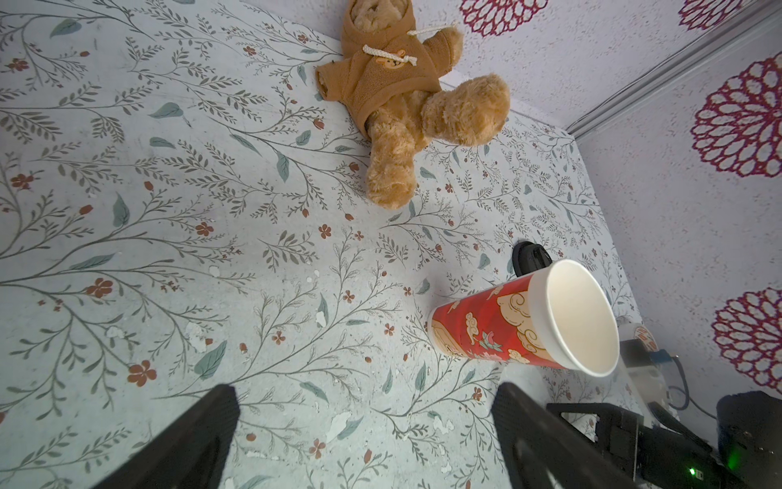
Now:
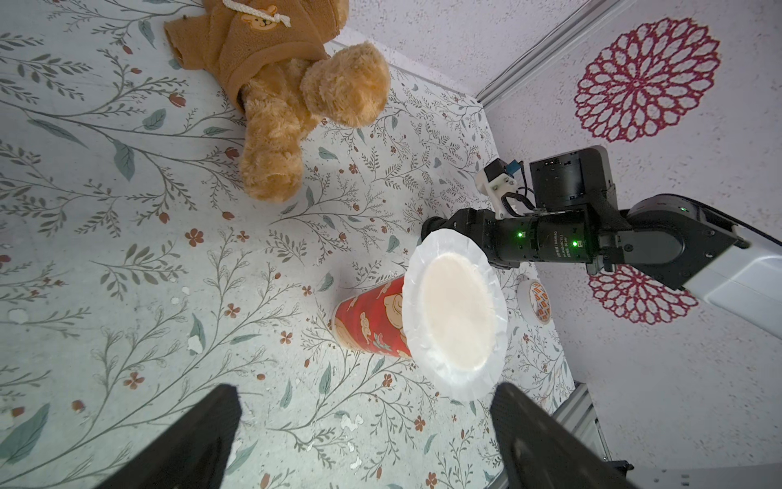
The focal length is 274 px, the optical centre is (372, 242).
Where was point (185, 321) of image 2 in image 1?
[315, 298]
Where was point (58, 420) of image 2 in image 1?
[230, 355]
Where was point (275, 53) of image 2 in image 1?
[403, 87]
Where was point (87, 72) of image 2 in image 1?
[265, 102]
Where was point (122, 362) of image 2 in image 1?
[272, 321]
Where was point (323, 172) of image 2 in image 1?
[423, 188]
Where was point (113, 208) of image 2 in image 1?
[273, 201]
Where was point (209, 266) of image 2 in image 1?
[334, 256]
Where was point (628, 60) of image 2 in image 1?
[765, 89]
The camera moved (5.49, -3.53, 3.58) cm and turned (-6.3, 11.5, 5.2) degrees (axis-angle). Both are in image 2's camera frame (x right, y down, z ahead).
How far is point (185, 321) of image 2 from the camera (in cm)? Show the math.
In image 1: (315, 298)
Lens distortion: small
Without the rotation = (315, 298) rotated by (6.3, -11.5, -5.2) degrees = (260, 277)
Shift in x = 260 - 185 = 75 px
Pixels from centre = 260 - 372 = -112 px
Depth = (focal length × move right - pixels from centre × move ahead) / shift = (274 × 5.49 - (-112) × 3.58) / 75 = (1504.26 - (-400.96)) / 75 = 1905.22 / 75 = 25.4 cm
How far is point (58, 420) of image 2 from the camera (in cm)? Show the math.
In image 1: (230, 355)
Lens distortion: small, but non-square pixels can throw off triangulation
Depth ≈ 19.8 cm
